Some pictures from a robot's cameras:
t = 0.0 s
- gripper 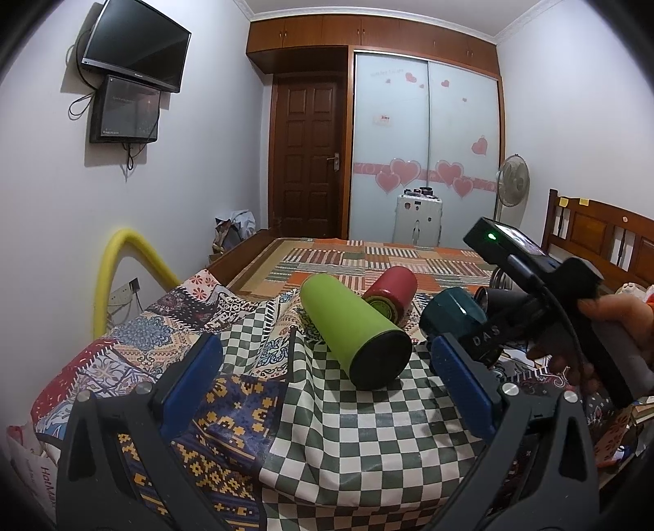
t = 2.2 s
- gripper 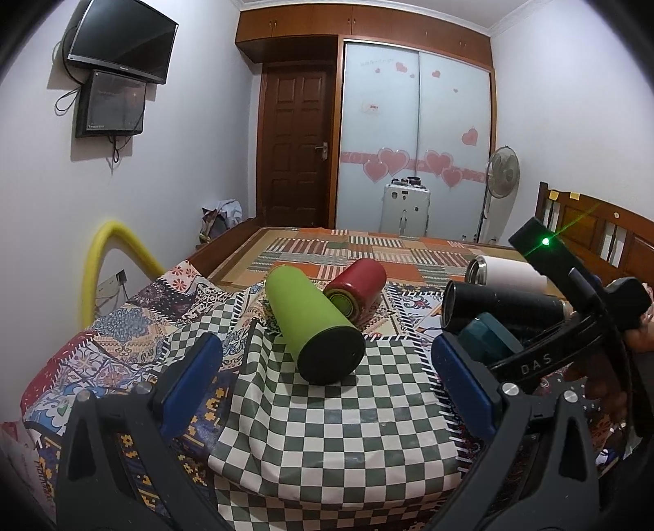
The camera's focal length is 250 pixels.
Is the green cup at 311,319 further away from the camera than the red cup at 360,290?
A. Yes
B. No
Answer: B
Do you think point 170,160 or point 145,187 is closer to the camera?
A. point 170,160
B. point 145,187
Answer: B
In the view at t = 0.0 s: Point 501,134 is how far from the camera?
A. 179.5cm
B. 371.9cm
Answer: A
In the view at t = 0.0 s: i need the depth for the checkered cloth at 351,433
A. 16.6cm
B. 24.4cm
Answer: A
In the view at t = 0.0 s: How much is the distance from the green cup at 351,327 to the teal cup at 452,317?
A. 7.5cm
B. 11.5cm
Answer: B
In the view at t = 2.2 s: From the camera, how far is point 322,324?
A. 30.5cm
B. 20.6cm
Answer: B
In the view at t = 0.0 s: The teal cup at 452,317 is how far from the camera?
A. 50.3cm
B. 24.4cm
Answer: B
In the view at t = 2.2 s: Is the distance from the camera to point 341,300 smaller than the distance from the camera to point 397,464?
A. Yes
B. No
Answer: B
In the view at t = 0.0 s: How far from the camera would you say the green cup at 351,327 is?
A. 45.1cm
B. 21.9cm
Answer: B
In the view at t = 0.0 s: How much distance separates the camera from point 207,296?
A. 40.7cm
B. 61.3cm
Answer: B
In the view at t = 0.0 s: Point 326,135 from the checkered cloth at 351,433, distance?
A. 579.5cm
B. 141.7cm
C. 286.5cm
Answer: C
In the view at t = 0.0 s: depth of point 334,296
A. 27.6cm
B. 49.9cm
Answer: A
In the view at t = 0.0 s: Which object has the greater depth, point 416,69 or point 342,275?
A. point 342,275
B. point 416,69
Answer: B
